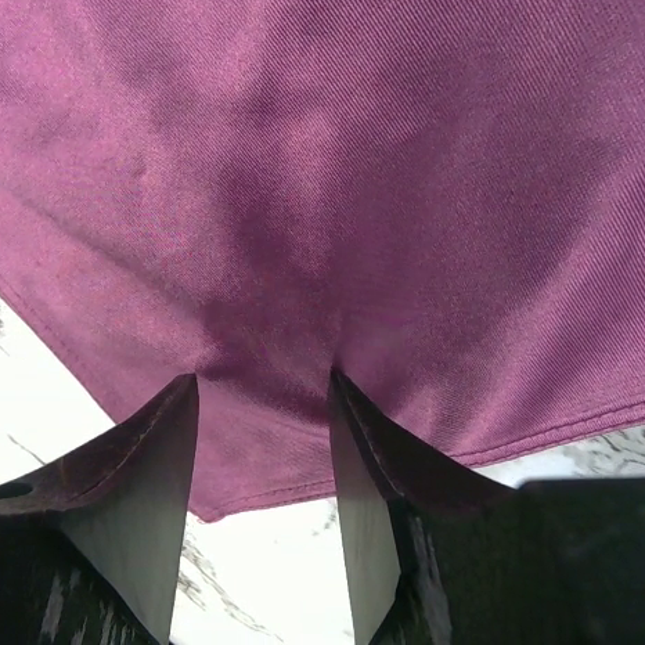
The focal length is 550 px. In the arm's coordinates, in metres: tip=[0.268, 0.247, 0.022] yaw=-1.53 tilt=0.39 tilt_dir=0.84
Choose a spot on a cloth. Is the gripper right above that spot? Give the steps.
Cloth: at (444, 188)
Where the gripper would land: (269, 374)
Error right in the image ≈ 0.039 m
Error up in the image ≈ 0.058 m
Image right, in the arm's axes = (cos(yaw), sin(yaw)) = (cos(-1.53), sin(-1.53)) = (0.041, -0.999)
Image up, in the arm's axes = (-sin(yaw), cos(yaw)) = (0.999, 0.041)
Move = error right * image right + error up * image up = 0.039 * (0.041, -0.999) + 0.058 * (0.999, 0.041) = (0.060, -0.037) m
Target = tip + move = (0.268, 0.247) + (0.060, -0.037) = (0.328, 0.210) m
Distance to move = sqrt(0.060^2 + (-0.037)^2) = 0.070 m
Lined up (within 0.02 m)? 0.070 >= 0.02, so no
